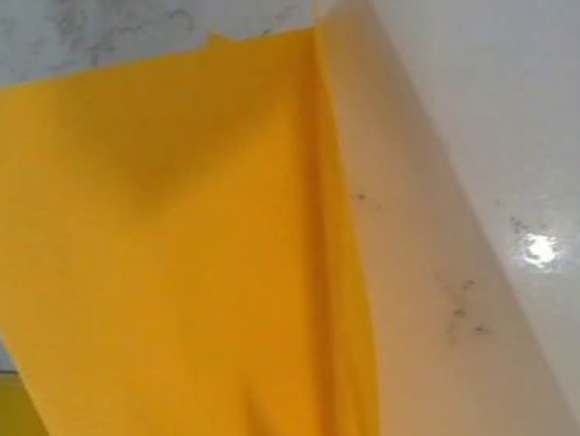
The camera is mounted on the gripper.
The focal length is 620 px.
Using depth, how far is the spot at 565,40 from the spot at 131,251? 79 mm
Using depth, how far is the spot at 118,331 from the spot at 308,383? 35 mm
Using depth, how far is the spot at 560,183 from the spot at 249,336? 61 mm
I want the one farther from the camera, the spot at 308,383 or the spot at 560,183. the spot at 308,383
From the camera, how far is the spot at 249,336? 116 mm
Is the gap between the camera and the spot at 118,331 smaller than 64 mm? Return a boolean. false
